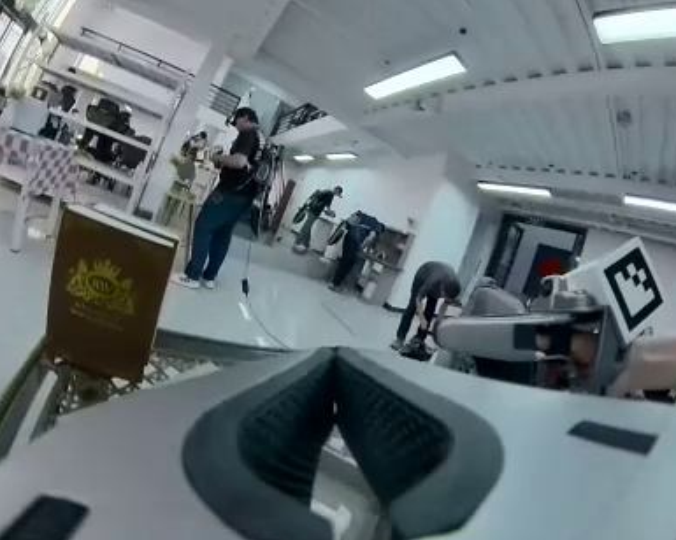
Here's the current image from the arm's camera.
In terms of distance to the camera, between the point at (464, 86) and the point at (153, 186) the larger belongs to the point at (153, 186).
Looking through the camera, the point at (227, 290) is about 2.6 metres away.
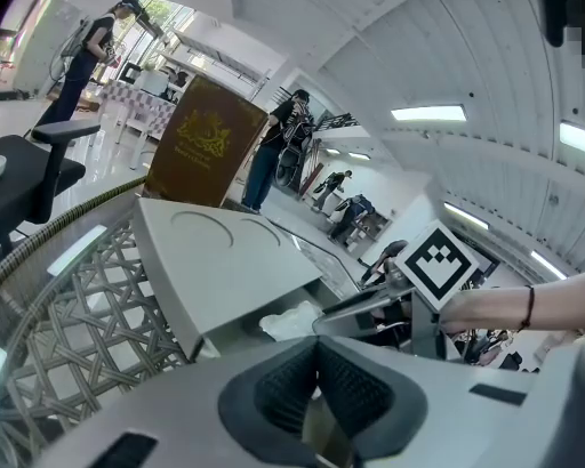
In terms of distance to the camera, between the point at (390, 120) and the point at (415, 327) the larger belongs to the point at (390, 120).
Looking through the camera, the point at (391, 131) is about 3.1 metres away.
